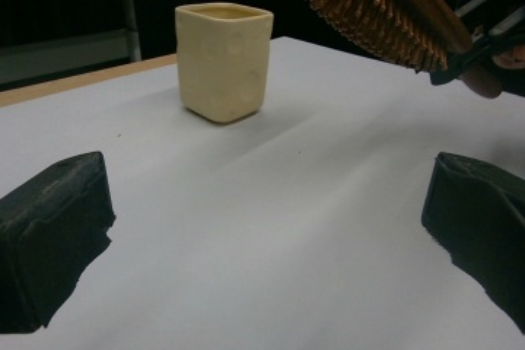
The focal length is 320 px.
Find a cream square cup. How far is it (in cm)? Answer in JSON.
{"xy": [223, 60], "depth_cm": 30.7}
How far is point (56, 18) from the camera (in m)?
1.669
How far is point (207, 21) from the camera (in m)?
0.291
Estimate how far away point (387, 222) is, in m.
0.248
